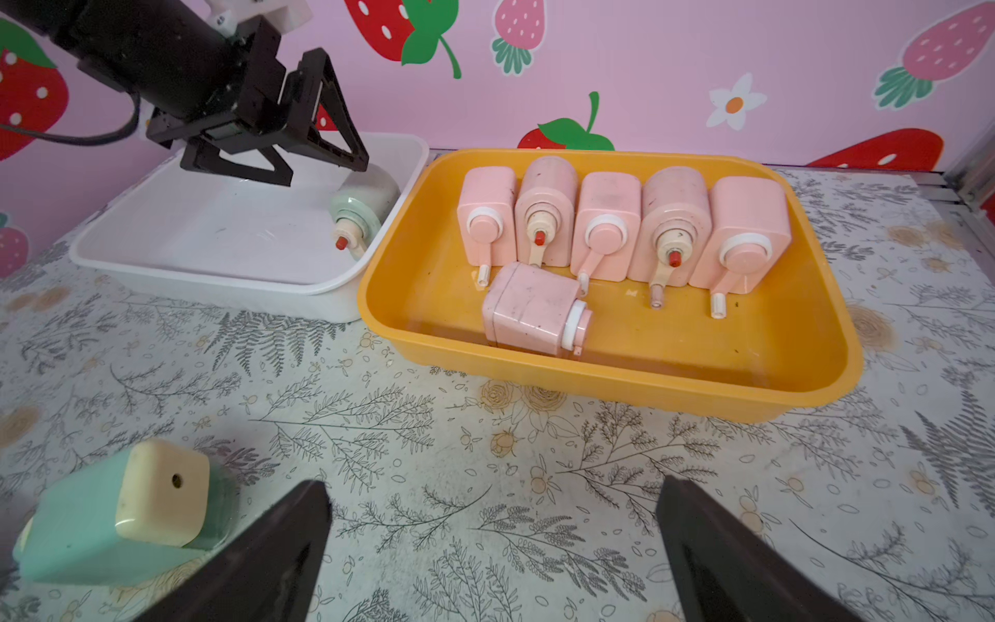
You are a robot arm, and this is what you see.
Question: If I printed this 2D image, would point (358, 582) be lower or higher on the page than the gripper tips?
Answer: Lower.

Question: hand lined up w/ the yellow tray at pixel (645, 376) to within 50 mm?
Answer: No.

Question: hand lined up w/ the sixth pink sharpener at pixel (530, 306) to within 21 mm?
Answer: No.

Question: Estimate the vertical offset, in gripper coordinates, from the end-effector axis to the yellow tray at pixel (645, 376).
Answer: Down 4.7 cm.

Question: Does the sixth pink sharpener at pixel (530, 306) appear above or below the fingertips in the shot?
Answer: Above.

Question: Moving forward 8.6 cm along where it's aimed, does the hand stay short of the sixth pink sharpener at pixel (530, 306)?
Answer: Yes.

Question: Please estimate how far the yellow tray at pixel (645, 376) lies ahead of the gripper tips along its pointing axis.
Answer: 11.5 cm.

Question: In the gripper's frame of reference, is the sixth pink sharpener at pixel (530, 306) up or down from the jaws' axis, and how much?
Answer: Down 2.3 cm.

